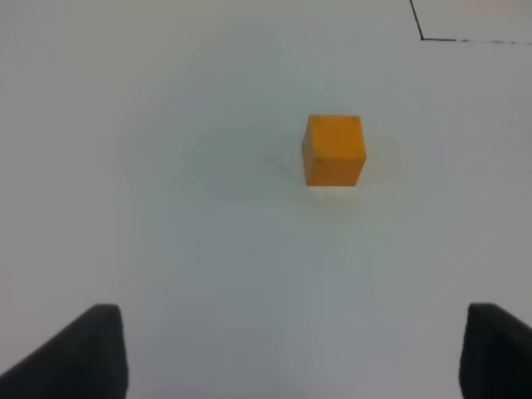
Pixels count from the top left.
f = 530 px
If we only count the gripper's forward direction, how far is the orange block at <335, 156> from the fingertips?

approximately 9.5 inches

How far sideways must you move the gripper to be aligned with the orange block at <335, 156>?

right: 1.3 inches

